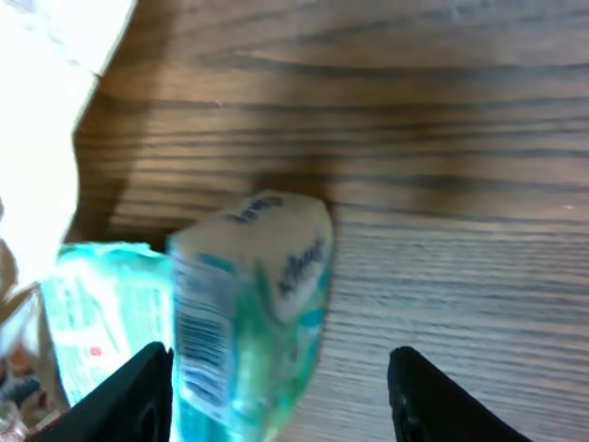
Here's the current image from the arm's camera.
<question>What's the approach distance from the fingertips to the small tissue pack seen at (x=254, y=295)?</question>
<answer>The small tissue pack seen at (x=254, y=295) is 0.005m ahead.</answer>
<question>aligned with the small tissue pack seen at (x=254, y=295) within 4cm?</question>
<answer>Yes.</answer>
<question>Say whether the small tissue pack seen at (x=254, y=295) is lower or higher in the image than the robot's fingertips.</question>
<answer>In the image, the small tissue pack seen at (x=254, y=295) appears higher than the robot's fingertips.</answer>
